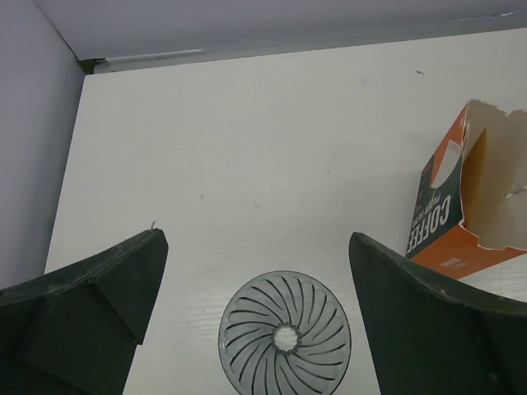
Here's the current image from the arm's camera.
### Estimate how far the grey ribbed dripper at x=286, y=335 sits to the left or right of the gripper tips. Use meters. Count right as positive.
0.024

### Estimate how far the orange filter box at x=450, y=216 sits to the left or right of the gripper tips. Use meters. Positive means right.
0.154

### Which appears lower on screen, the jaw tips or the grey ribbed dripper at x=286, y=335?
the grey ribbed dripper at x=286, y=335

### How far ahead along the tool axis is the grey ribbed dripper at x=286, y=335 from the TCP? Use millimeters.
19

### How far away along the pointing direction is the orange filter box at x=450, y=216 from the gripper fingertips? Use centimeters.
7.6

